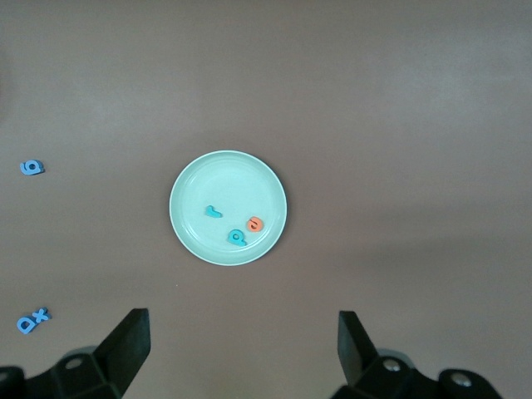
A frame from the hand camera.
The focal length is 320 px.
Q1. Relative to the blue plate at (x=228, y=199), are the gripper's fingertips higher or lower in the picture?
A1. lower

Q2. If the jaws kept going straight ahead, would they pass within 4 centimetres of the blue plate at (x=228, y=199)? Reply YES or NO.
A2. NO

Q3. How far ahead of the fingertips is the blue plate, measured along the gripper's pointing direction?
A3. roughly 40 centimetres

